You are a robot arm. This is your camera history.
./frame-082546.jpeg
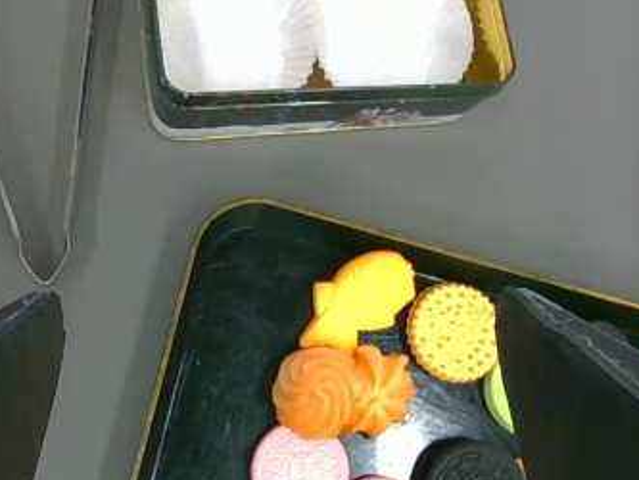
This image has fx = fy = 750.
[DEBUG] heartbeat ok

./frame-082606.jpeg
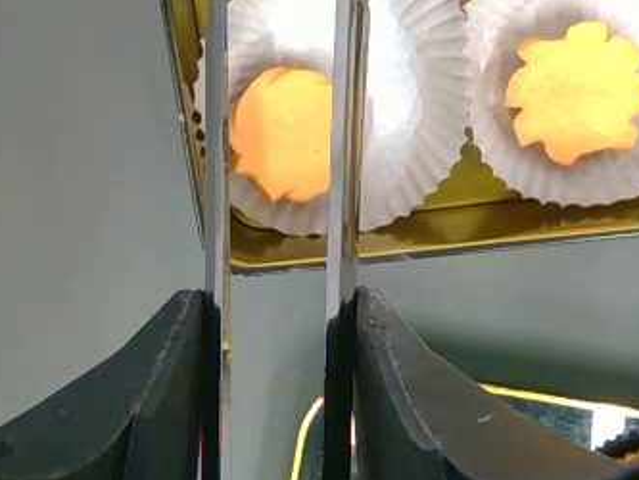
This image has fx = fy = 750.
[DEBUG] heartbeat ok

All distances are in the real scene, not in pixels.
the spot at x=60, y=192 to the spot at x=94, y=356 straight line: 64 mm
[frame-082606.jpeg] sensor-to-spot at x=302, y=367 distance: 280 mm
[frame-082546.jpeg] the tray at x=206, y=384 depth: 343 mm
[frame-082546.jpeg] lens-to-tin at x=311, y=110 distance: 350 mm
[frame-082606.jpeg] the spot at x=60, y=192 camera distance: 262 mm
